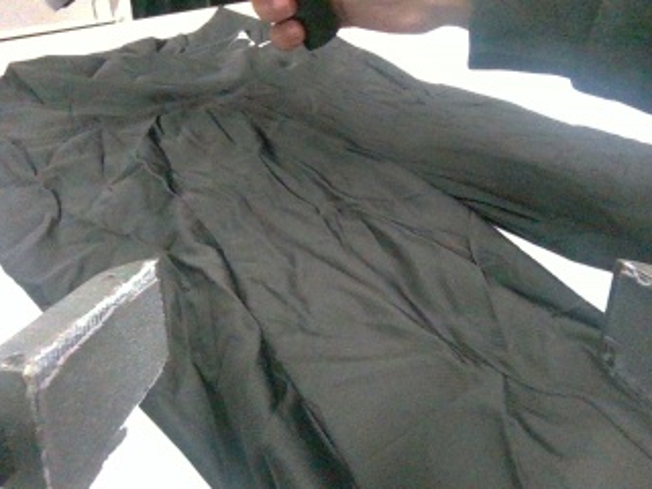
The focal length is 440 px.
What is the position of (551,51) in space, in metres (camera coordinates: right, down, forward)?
(0.110, -0.094, 0.210)

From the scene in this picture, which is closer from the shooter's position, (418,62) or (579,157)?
(579,157)

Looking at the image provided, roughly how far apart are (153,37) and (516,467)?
43.1 cm

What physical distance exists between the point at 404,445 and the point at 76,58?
38.2cm

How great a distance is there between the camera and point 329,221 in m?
0.24

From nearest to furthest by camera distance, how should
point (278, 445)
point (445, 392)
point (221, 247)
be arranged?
1. point (278, 445)
2. point (445, 392)
3. point (221, 247)

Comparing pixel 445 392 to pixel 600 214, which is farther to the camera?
pixel 600 214

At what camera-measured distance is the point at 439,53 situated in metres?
0.48

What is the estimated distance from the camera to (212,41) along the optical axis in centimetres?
41.6

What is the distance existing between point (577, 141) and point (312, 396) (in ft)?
1.03

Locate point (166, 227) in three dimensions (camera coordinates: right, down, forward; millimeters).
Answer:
(-78, -8, 219)

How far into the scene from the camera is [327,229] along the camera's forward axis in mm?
235

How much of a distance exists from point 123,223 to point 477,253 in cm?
17.9

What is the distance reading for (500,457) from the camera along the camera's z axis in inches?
6.01

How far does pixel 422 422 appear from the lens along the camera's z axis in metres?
0.16

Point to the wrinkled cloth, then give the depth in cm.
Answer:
(341,253), 22.3 cm

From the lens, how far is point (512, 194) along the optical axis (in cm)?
27.9

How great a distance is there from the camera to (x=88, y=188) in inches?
9.22
